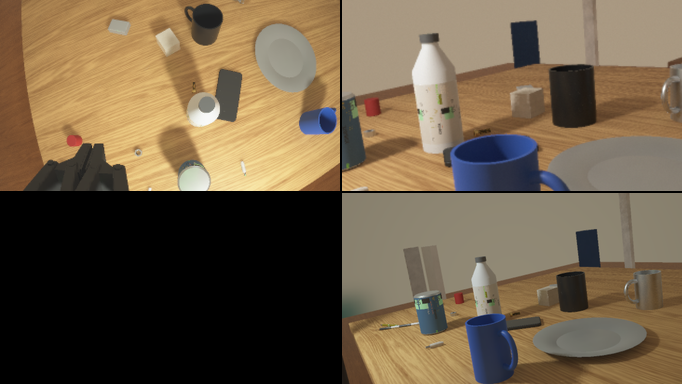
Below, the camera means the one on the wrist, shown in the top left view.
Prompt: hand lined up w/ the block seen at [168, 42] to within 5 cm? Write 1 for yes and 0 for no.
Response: 0

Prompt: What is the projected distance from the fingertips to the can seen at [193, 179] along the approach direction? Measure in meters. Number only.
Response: 0.192

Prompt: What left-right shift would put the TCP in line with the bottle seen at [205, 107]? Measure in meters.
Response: 0.141 right

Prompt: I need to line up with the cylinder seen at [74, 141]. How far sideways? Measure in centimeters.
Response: 17.4 left

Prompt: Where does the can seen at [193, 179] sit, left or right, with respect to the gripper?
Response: right

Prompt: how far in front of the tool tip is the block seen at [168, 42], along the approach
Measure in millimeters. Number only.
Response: 436

